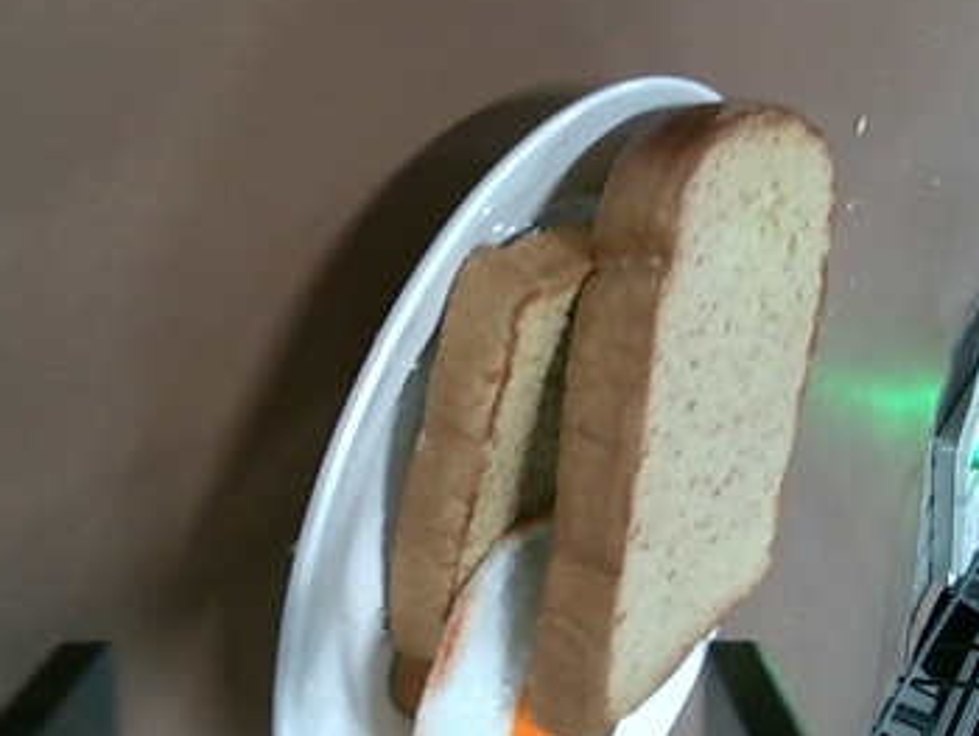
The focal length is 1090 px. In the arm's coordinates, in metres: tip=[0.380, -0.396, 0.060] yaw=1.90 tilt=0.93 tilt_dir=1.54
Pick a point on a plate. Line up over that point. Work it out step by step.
Plate: pixel (337, 726)
Spot straight below the gripper: (301, 607)
Offset right in the picture ≈ 0.017 m
Offset up in the picture ≈ -0.048 m
Picture right, in the arm's axes = (cos(yaw), sin(yaw)) = (cos(1.90), sin(1.90)) = (-0.323, 0.946)
Picture up, in the arm's axes = (-sin(yaw), cos(yaw)) = (-0.946, -0.323)
Move = offset right × picture right + offset up × picture up = 0.017 × (-0.323, 0.946) + (-0.048) × (-0.946, -0.323) = (0.040, 0.032) m
Target = tip + move = (0.380, -0.396) + (0.040, 0.032) = (0.420, -0.364) m
Distance to move = √(0.040² + 0.032²) = 0.051 m
Lined up to begin with (within 0.02 m)? 0.051 ≥ 0.02, so no
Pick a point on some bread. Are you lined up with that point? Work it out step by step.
Bread: pixel (697, 317)
Spot straight below the gripper: (301, 607)
Offset right in the picture ≈ 0.096 m
Offset up in the picture ≈ 0.022 m
Picture right, in the arm's axes = (cos(yaw), sin(yaw)) = (cos(1.90), sin(1.90)) = (-0.323, 0.946)
Picture up, in the arm's axes = (-sin(yaw), cos(yaw)) = (-0.946, -0.323)
Move = offset right × picture right + offset up × picture up = 0.096 × (-0.323, 0.946) + 0.022 × (-0.946, -0.323) = (-0.052, 0.084) m
Target = tip + move = (0.380, -0.396) + (-0.052, 0.084) = (0.328, -0.312) m
Distance to move = √((-0.052)² + 0.084²) = 0.099 m
Lined up (within 0.02 m)? 0.099 ≥ 0.02, so no
